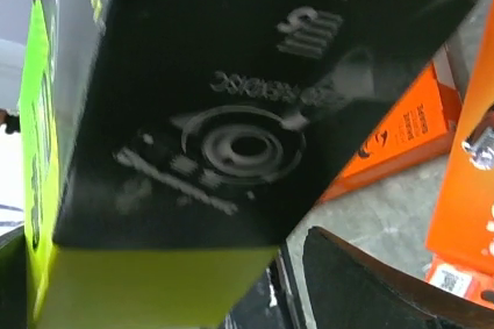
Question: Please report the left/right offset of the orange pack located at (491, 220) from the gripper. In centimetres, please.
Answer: right by 15.8 cm

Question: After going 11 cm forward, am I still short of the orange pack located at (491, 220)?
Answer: nope

